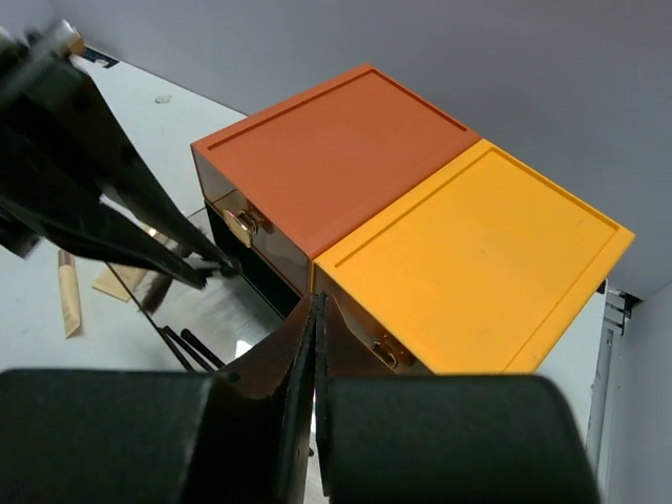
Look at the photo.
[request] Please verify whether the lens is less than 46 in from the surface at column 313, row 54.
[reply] Yes.
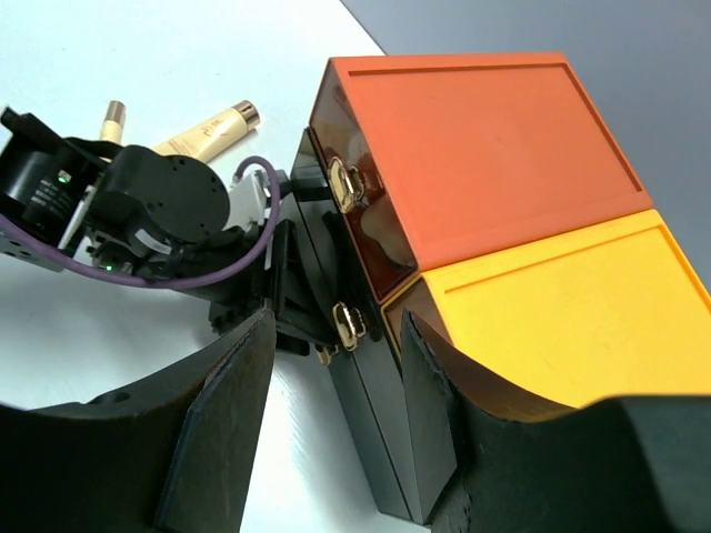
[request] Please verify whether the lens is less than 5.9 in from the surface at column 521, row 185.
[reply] No.
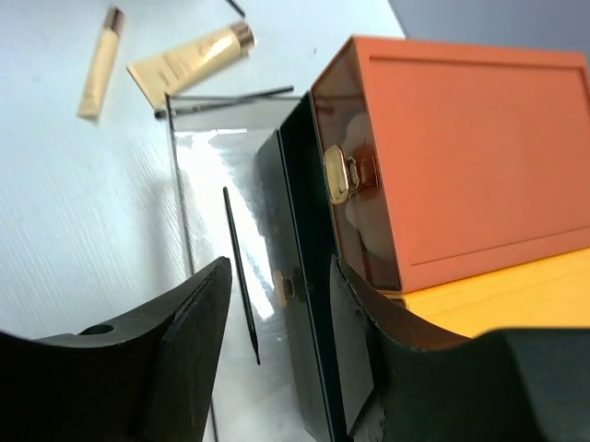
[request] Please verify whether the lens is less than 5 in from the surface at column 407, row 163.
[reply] No.
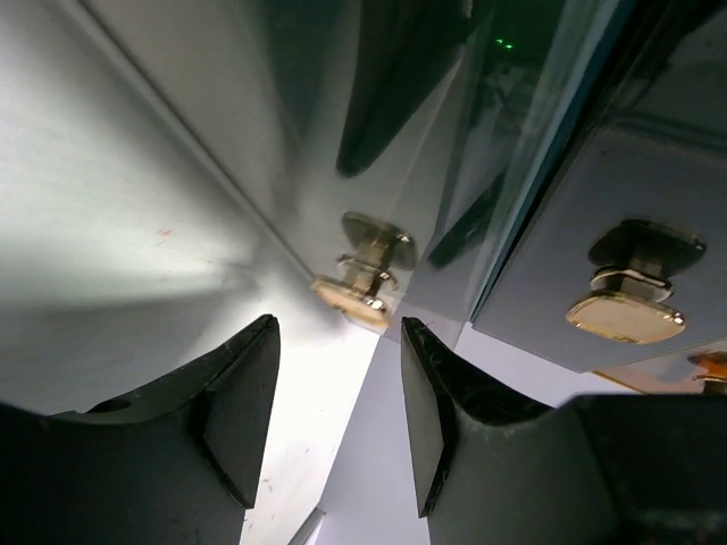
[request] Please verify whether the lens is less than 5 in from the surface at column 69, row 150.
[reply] Yes.
